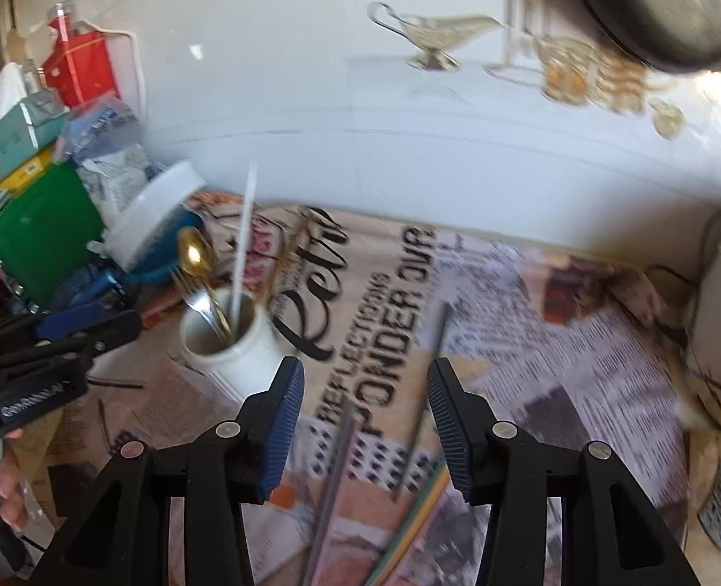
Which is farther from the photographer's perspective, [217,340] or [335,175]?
[335,175]

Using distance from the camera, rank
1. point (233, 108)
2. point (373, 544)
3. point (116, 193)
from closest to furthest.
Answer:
point (373, 544) < point (116, 193) < point (233, 108)

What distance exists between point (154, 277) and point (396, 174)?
35.7 centimetres

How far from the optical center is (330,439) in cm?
29.6

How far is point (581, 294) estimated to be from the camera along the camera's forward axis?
380 mm

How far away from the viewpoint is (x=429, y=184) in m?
0.390

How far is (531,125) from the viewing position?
29.2 centimetres

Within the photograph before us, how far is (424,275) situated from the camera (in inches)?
16.91

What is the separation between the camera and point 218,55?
1.048ft

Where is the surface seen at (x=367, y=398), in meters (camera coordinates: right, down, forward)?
(0.007, 0.107, 0.322)

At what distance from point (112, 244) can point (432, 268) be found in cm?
42.8

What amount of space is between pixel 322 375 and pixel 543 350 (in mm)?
250

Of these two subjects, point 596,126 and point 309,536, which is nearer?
point 309,536

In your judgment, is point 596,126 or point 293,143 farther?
point 293,143

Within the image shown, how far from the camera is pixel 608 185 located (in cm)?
30.0

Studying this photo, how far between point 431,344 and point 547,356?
0.138 metres

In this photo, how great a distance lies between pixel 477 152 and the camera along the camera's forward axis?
33.9 cm

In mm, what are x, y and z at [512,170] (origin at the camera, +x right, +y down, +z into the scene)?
(177, -142, 339)

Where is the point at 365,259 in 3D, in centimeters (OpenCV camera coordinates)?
(0.6, -4.6, 45.8)

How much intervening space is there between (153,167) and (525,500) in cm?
57.9

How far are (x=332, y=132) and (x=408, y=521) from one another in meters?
0.426

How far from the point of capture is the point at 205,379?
347 millimetres

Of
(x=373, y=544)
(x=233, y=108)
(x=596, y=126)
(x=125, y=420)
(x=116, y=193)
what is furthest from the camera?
(x=233, y=108)
